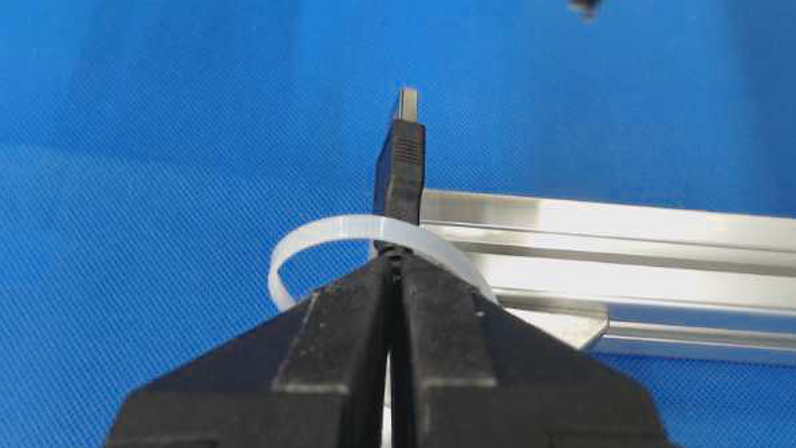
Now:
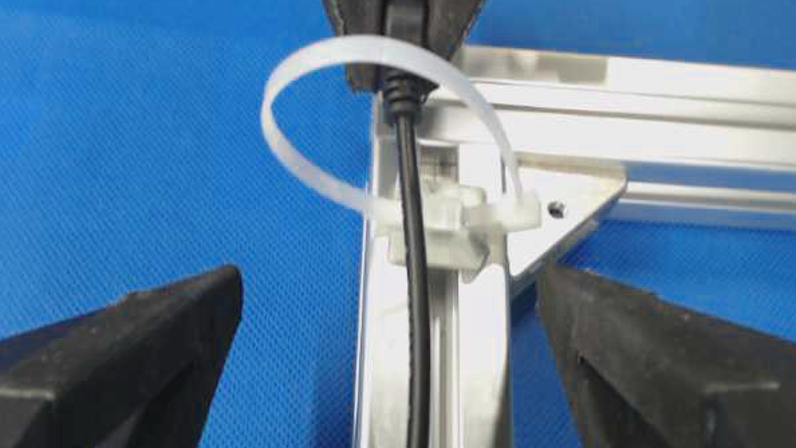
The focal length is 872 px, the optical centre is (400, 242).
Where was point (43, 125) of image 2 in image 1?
[60, 259]
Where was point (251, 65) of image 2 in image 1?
[256, 201]
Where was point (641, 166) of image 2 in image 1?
[621, 308]
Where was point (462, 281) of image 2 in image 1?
hidden
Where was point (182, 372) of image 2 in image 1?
on the gripper
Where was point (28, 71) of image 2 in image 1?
[48, 207]
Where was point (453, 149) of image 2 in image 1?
hidden
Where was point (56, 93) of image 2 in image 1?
[73, 228]
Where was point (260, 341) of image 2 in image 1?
out of view
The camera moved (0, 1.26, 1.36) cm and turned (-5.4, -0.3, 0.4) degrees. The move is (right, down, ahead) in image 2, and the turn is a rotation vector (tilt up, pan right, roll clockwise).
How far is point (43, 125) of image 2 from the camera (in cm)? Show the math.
Same point in image 1: (60, 259)
Lens distortion: small
Without the rotation = (60, 259) rotated by (5.4, 0.3, -0.4) degrees = (64, 179)
Disparity in y = 179 - 125 = 54 px
Pixels from centre = 179 - 242 = -63 px
Depth = (focal length * move down - pixels from centre * move ahead) / disparity = (872 * 1.26 - (-63) * 1.36) / 54 = (1098.72 - (-85.68)) / 54 = 1184.4 / 54 = 21.9 cm
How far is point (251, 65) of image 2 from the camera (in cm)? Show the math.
Same point in image 1: (256, 201)
Lens distortion: small
Without the rotation = (256, 201) rotated by (5.4, 0.3, -0.4) degrees = (259, 119)
Disparity in y = 119 - 65 = 54 px
Pixels from centre = 119 - 242 = -123 px
Depth = (focal length * move down - pixels from centre * move ahead) / disparity = (872 * 1.26 - (-123) * 1.36) / 54 = (1098.72 - (-167.28)) / 54 = 1266 / 54 = 23.4 cm
